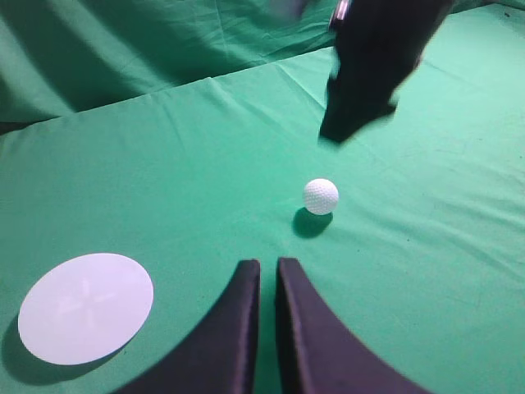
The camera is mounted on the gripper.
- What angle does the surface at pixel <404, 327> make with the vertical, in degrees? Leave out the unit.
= 90
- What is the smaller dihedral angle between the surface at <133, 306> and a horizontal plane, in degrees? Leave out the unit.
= 5
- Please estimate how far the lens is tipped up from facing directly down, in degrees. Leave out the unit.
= 48
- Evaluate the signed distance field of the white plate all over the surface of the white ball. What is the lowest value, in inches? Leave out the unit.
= 7
